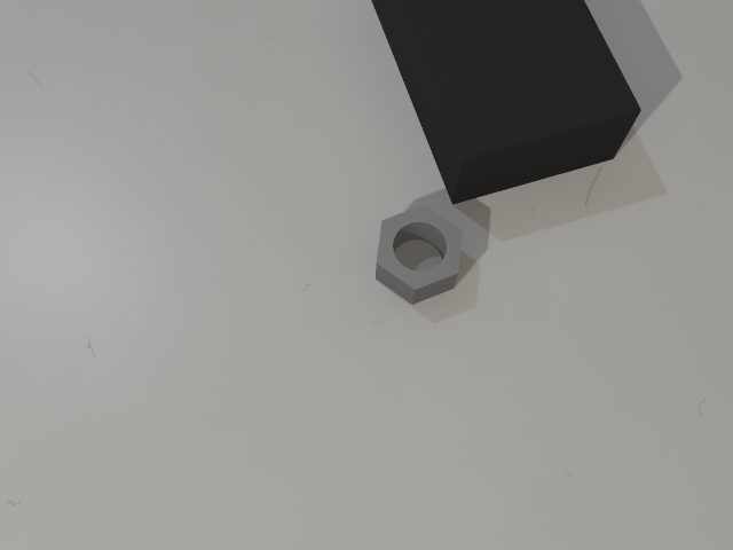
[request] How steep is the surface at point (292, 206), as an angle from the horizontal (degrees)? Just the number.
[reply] 0
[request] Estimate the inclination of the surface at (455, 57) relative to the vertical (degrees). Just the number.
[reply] 90
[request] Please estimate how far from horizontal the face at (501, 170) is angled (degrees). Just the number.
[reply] 90
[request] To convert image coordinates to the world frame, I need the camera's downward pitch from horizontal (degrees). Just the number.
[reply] 68
